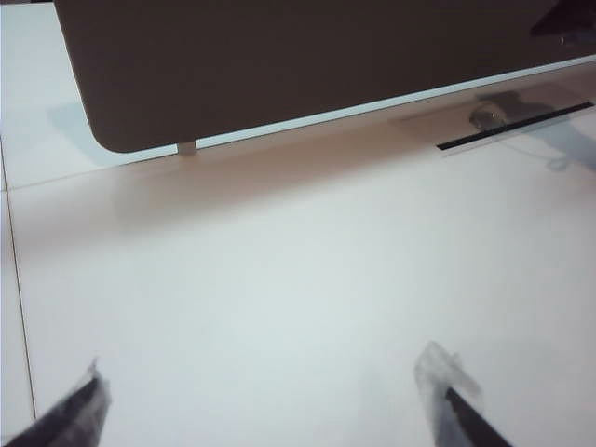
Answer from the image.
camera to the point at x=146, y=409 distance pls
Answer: Approximately 301 millimeters
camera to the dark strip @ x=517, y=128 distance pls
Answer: Approximately 657 millimeters
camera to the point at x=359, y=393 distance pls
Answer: Approximately 320 millimeters
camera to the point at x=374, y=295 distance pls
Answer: Approximately 391 millimeters
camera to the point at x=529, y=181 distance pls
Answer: Approximately 551 millimeters
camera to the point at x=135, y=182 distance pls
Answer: Approximately 494 millimeters
